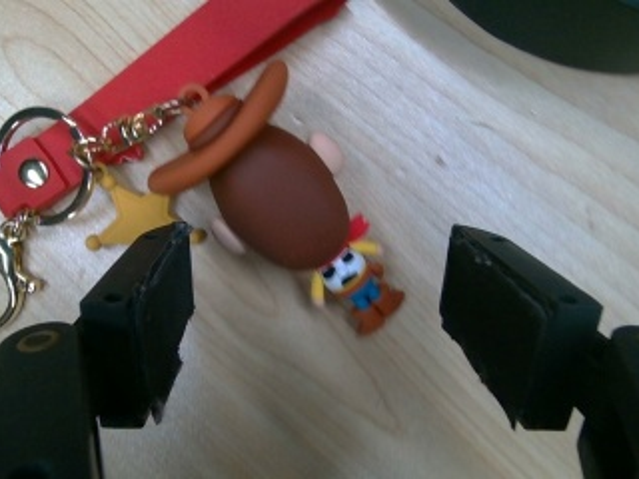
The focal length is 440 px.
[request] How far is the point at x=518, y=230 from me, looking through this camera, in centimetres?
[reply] 12.5cm
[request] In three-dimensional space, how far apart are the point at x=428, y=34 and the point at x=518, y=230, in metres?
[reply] 0.059m
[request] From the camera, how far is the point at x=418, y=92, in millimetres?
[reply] 121mm
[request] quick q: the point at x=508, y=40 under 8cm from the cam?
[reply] No
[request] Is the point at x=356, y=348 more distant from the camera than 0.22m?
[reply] No
